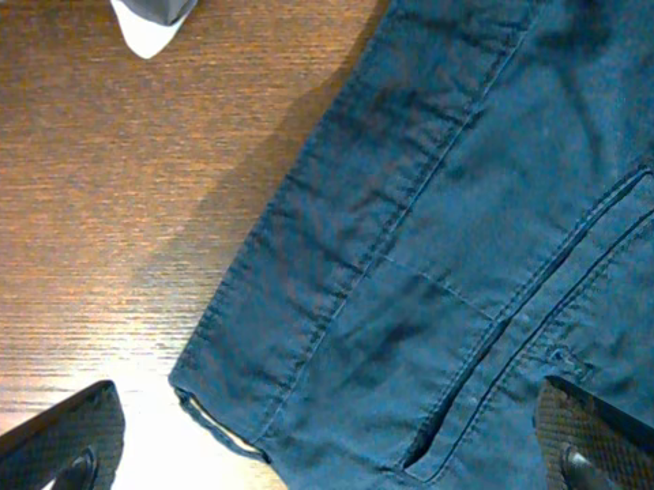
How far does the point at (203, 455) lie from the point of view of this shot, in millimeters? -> 201 millimeters
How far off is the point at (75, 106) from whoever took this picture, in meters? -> 0.160 meters
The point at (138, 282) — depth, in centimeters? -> 17.9 centimeters
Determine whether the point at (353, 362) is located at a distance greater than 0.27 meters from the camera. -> No
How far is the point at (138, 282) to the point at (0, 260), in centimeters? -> 5.7 centimeters
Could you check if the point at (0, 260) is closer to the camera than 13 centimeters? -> No
